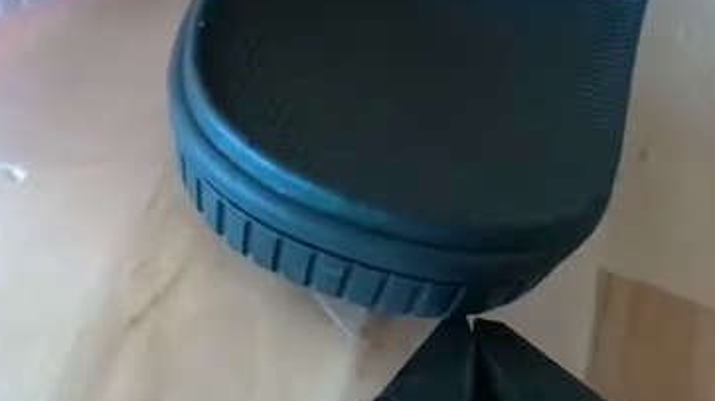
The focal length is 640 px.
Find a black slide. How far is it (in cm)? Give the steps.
Location: (407, 42)
Edges: (172, 96), (627, 96)
Span in the image = 627 − 172 = 455 px
Physical span ≈ 7.8 cm
Depth = focal length × physical span / span in the image = 640 × 7.8 / 455 = 11.0 cm
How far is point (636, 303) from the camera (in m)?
0.13
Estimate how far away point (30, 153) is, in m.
0.11
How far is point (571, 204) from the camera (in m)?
0.10
